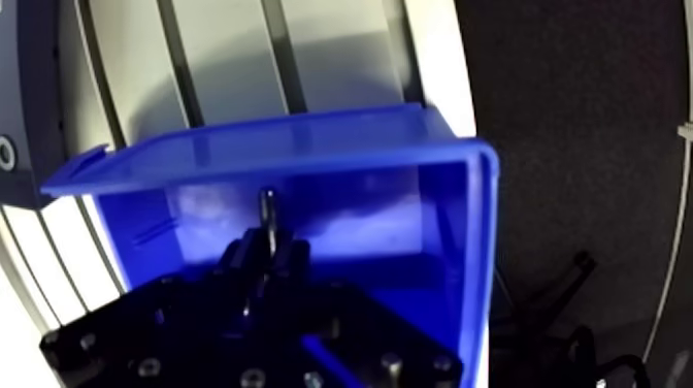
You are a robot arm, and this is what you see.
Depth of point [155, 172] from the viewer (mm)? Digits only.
112
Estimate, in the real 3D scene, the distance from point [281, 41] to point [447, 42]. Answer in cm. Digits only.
7.1
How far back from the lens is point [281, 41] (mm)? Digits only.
162
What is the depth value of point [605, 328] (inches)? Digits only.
51.2
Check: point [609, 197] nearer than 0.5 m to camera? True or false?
false
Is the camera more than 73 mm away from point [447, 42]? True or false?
true
